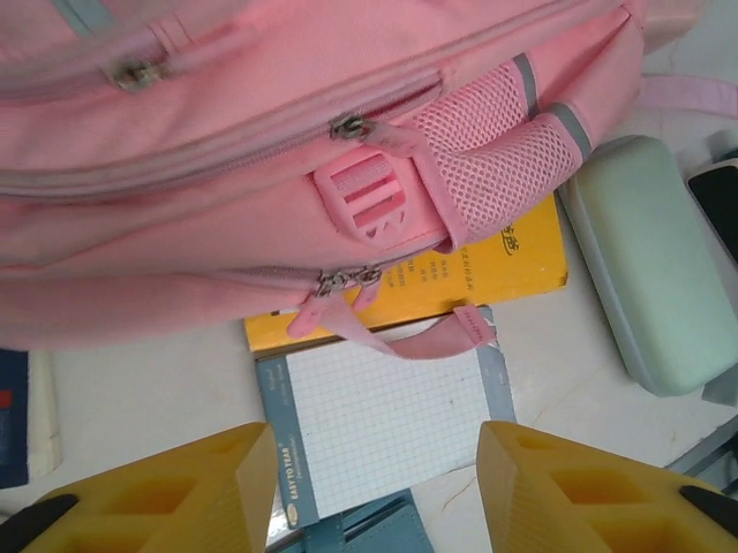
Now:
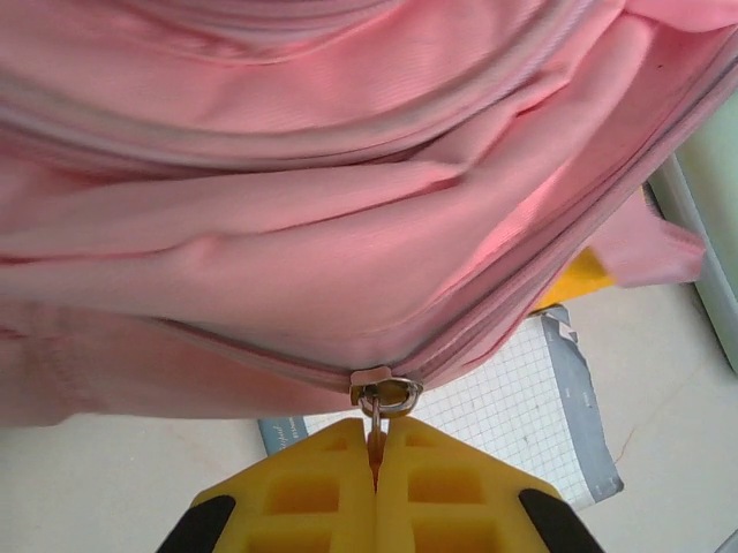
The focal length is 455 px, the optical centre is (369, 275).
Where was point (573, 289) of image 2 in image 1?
[500, 295]
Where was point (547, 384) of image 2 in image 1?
[471, 363]
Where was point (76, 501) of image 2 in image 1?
[124, 406]
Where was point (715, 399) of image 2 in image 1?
[612, 394]
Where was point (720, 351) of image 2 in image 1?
[619, 357]
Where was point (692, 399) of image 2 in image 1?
[593, 391]
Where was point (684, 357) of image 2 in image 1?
[589, 358]
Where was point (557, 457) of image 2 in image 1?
[475, 418]
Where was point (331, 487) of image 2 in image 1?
on the gripper
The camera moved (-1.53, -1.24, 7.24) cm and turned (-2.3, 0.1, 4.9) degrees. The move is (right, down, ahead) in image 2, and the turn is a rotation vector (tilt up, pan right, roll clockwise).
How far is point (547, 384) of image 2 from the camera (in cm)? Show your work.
In image 1: (471, 363)
Lens distortion: small
Corrected for the turn = (471, 363) rotated by (2.3, -0.1, -4.9) degrees = (476, 335)
Disparity in x = 476 - 547 = -71 px
Pixels from centre = 476 - 369 = 107 px
Depth = (focal length × move right - pixels from centre × move ahead) / disparity = (455 × (-1.53) - 107 × 7.24) / (-71) = (-696.15 - 774.68) / (-71) = -1470.83 / (-71) = 20.7 cm
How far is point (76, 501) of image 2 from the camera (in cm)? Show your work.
In image 1: (124, 406)
Lens distortion: small
Corrected for the turn = (124, 406) rotated by (2.3, -0.1, -4.9) degrees = (137, 407)
Disparity in y = 407 - 501 = -94 px
Pixels from centre = 407 - 275 = 132 px
Depth = (focal length × move down - pixels from centre × move ahead) / disparity = (455 × (-1.24) - 132 × 7.24) / (-94) = (-564.2 - 955.68) / (-94) = -1519.88 / (-94) = 16.2 cm
